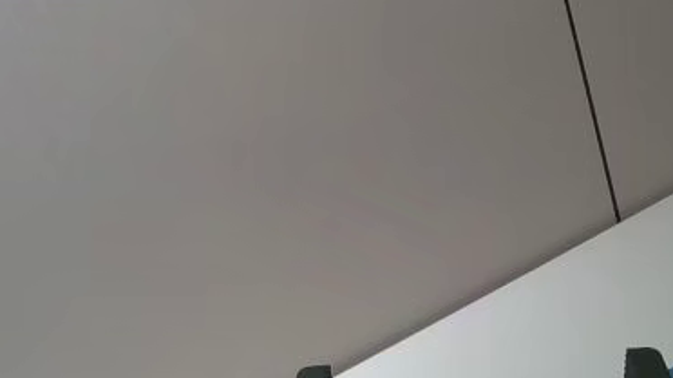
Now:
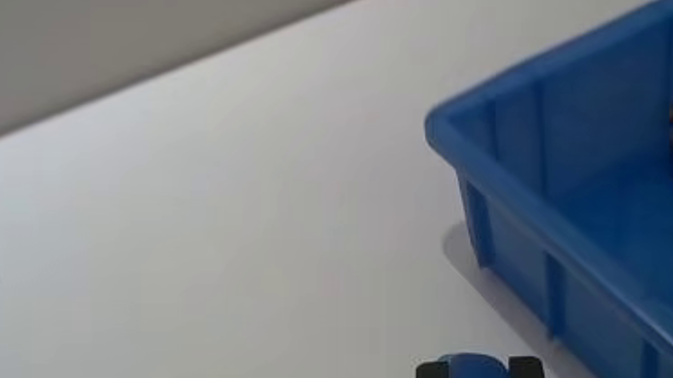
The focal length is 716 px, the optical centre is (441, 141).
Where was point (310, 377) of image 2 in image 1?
out of view
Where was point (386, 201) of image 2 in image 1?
out of view
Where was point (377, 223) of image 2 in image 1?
out of view
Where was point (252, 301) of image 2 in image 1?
out of view
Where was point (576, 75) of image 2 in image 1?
out of view
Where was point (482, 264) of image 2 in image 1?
out of view
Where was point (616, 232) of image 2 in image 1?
out of view
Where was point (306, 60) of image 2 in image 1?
out of view
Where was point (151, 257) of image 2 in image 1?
out of view
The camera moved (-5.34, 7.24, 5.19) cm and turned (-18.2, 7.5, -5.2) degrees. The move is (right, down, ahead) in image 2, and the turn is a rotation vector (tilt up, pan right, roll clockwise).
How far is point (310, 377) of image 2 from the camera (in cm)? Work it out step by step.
In image 1: out of view, so can't triangulate
Depth ≈ 26.7 cm
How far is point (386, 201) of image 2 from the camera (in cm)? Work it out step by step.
In image 1: out of view, so can't triangulate
Depth ≈ 34.0 cm
